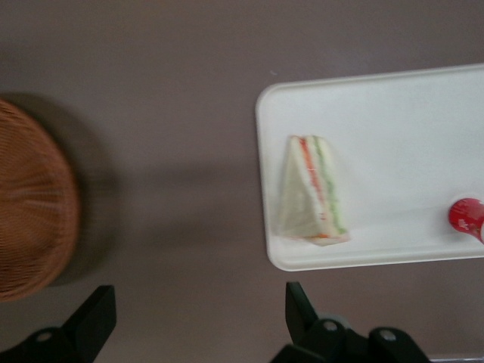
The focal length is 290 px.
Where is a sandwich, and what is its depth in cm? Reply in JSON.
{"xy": [311, 190], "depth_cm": 41.8}
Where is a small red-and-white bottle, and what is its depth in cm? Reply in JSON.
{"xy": [466, 215], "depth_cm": 38.2}
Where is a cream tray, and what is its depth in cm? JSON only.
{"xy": [393, 113], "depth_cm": 39.3}
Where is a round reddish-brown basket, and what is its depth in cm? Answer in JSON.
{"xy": [30, 205], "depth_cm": 42.7}
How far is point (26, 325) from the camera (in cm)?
48.1
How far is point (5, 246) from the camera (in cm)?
44.2
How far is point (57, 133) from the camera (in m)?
0.42
